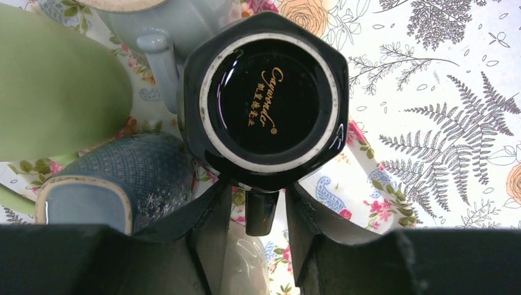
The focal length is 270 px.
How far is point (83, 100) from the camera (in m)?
0.139
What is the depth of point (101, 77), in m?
0.157
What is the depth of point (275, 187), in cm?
9.6
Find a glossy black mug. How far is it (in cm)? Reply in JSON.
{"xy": [263, 107], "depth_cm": 9.0}
